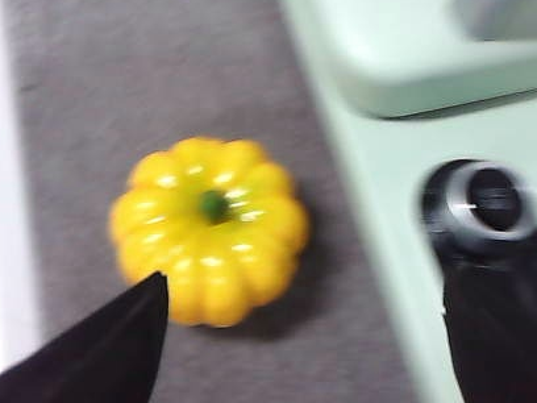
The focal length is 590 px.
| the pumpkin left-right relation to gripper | Left. |
